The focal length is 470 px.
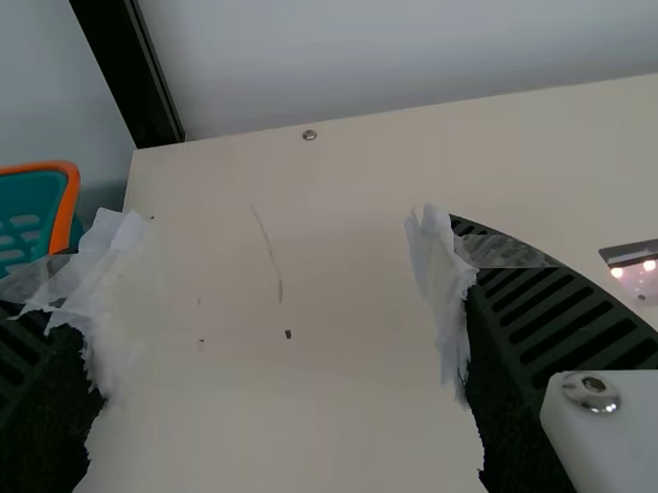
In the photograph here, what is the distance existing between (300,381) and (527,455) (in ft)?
0.777

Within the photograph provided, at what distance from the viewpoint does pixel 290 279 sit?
1.118ft

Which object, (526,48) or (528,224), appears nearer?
(528,224)

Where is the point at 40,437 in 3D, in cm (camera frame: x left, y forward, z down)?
(4.9, 8.1, 3.3)

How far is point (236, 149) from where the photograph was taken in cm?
42.7

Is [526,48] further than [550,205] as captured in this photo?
Yes

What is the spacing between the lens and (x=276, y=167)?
16.13 inches

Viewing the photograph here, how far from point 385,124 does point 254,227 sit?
0.548ft

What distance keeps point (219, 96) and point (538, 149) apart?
307 mm

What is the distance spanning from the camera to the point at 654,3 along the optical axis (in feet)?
1.483

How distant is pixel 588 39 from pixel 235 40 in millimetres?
360

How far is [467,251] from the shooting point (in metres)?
0.102

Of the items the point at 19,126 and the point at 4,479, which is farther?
the point at 19,126

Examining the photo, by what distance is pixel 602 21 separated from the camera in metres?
0.459

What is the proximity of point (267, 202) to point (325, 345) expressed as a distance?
135 mm

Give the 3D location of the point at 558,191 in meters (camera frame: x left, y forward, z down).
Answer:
(-0.189, 0.383, -0.045)

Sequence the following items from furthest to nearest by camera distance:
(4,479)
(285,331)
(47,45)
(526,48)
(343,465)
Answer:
(526,48) → (47,45) → (285,331) → (343,465) → (4,479)

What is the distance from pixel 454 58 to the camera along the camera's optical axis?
1.534 ft

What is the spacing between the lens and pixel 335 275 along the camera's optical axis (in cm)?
34.1

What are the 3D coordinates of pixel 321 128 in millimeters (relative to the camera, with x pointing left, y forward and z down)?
(7, 440, -112)

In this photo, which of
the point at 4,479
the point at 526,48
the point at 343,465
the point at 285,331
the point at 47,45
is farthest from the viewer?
the point at 526,48

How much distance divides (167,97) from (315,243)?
20.4 cm

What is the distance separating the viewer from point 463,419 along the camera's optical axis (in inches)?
10.99
